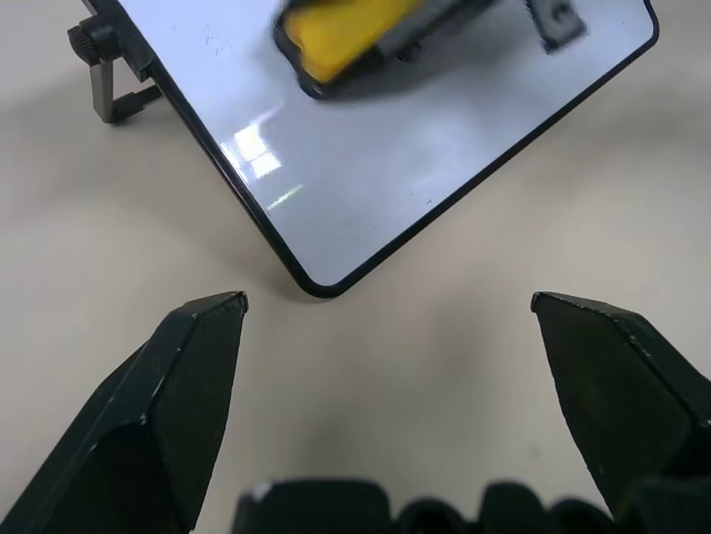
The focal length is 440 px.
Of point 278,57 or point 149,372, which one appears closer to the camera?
point 149,372

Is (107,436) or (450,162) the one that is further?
(450,162)

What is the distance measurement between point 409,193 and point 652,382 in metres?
0.123

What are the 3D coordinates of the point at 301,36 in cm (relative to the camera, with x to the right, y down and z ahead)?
(-1.8, -7.8, 14.6)

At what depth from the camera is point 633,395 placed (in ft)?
0.225

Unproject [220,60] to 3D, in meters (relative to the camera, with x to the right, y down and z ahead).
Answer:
(-0.048, -0.074, 0.155)

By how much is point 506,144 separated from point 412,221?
0.060 meters

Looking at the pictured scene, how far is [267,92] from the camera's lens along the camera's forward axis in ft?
0.525

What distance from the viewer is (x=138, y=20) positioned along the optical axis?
148 millimetres

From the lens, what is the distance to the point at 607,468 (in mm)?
74

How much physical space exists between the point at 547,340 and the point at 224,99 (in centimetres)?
13.0

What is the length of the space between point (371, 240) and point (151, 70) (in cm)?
9.6

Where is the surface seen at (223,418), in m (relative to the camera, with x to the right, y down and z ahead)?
(-0.026, 0.030, 0.086)

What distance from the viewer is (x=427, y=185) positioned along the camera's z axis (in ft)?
0.587

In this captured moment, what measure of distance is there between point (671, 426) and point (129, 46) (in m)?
0.167

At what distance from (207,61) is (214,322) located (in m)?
0.113

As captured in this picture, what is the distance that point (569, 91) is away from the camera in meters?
0.205

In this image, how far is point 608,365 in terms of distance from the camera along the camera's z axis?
75mm

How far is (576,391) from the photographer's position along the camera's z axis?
85mm

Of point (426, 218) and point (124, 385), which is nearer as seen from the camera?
point (124, 385)

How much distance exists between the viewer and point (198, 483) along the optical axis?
0.234ft
